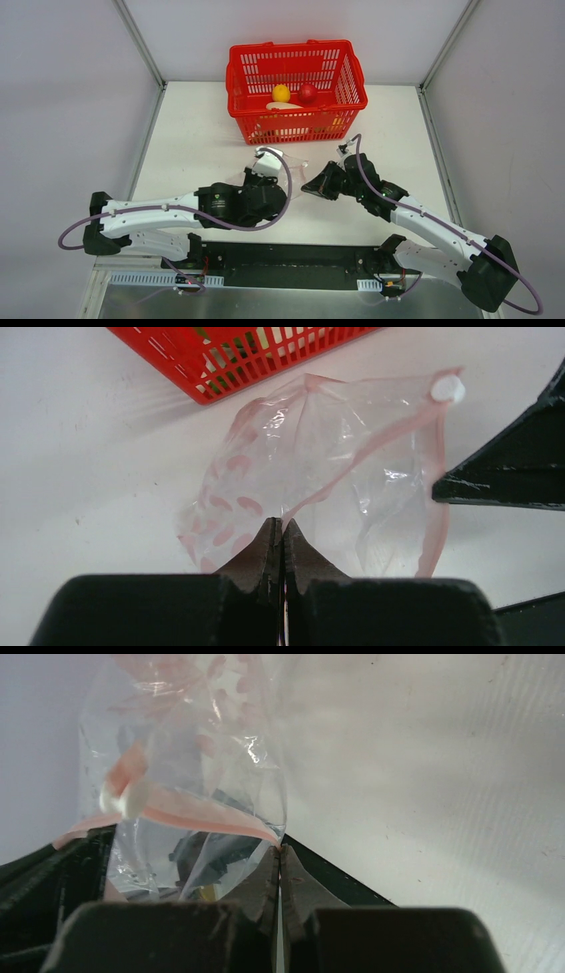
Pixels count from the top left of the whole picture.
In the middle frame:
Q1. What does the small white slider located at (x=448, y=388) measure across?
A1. 4.3 centimetres

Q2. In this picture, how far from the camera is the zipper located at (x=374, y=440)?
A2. 36.4 centimetres

